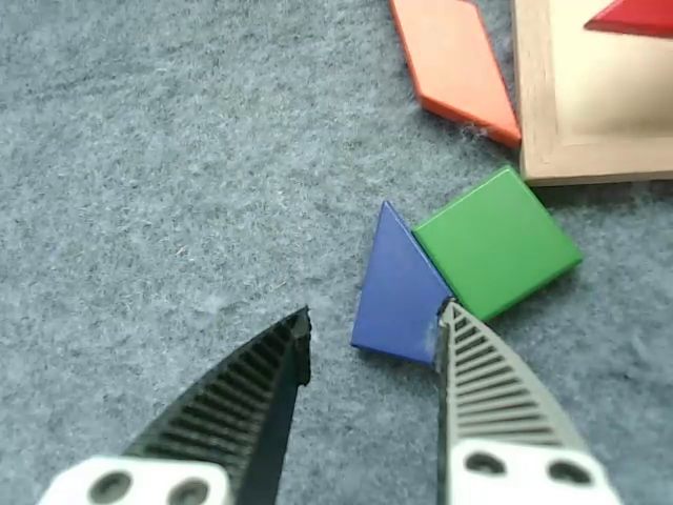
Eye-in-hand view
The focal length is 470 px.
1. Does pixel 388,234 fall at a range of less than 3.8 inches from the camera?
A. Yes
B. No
B
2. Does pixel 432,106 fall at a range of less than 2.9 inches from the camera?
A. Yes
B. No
B
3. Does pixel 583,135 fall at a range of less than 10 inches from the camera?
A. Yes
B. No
A
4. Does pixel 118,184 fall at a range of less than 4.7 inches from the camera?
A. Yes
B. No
B
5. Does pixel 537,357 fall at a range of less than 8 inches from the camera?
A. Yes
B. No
A
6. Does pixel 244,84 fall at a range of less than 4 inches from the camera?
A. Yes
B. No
B
